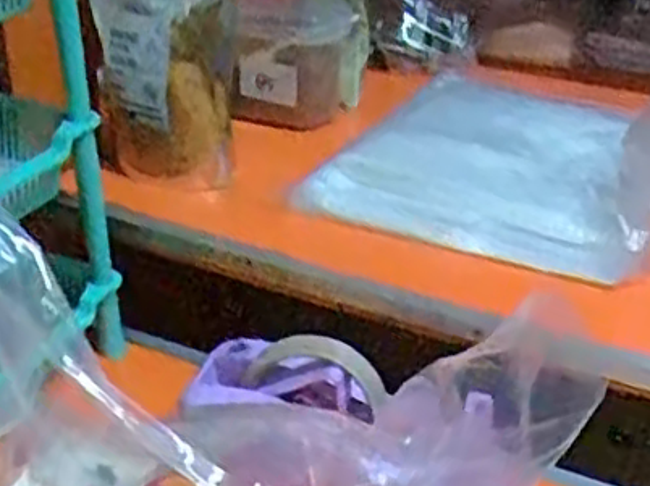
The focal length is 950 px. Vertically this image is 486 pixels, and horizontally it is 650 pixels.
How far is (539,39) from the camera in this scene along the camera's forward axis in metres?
1.123

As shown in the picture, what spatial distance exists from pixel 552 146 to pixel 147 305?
0.374 metres

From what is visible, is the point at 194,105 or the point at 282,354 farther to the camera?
the point at 194,105

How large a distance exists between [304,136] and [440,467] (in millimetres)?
448

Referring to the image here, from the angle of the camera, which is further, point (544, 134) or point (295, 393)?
point (544, 134)

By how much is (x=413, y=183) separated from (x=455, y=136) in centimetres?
8.2

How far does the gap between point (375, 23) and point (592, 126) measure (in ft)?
1.079

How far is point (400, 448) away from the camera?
1.902 feet

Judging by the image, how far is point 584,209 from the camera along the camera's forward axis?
745 millimetres

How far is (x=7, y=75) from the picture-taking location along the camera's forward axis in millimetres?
761

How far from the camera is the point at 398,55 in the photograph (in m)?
1.100

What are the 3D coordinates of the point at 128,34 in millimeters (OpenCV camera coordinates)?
(-161, -171, 785)

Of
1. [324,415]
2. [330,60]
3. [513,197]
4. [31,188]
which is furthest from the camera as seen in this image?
[330,60]

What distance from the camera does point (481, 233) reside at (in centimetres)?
73.2

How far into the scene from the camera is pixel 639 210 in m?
0.681

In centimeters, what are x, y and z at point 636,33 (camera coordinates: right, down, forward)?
(34.3, -23.1, 103.3)

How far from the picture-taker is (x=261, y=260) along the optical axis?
718 millimetres

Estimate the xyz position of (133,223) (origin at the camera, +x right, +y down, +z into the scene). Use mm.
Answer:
(-153, -16, 769)

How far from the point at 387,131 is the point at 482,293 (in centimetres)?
18.4

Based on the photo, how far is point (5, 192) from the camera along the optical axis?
0.677 metres

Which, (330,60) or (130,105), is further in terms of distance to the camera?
(330,60)

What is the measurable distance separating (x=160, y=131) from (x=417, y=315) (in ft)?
0.903

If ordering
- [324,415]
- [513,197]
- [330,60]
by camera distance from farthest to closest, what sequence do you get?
[330,60] > [513,197] > [324,415]
